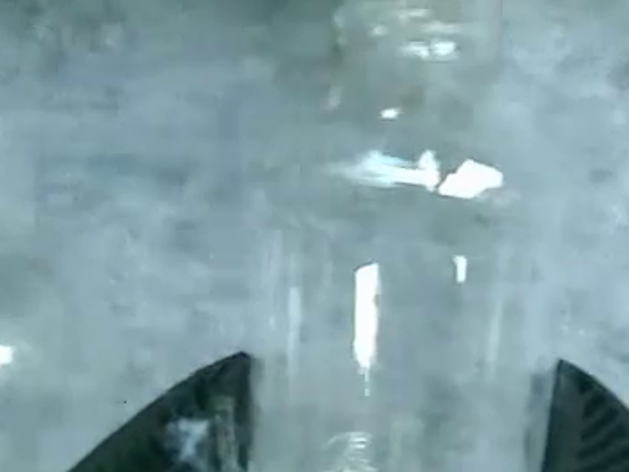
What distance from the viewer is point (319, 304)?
133 millimetres

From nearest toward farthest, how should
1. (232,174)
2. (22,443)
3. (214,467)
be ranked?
1. (214,467)
2. (232,174)
3. (22,443)

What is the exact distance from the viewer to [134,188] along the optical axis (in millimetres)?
127

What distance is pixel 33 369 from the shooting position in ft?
0.464

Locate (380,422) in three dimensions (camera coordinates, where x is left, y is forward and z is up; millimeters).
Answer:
(-11, 140, -32)

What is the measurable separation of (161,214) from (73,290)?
0.068 feet

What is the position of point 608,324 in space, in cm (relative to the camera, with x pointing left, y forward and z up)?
(-4.8, 13.0, -1.4)

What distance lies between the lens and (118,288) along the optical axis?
0.134 m

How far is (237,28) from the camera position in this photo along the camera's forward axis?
0.117 meters

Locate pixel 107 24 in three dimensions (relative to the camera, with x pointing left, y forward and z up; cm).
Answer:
(3.0, 11.8, 3.0)

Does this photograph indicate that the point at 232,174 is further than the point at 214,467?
Yes

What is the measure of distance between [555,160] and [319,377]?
53 mm

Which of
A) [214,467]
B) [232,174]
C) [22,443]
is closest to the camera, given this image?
[214,467]

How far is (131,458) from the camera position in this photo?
0.329 feet

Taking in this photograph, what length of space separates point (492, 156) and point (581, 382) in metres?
0.036

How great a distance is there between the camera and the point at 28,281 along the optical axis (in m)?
0.135

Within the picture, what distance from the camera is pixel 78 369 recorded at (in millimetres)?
141

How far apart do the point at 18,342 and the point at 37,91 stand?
44mm

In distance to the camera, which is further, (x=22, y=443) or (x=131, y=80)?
(x=22, y=443)

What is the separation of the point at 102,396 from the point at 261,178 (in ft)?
0.162

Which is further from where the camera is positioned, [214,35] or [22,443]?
[22,443]

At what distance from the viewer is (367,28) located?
0.379ft
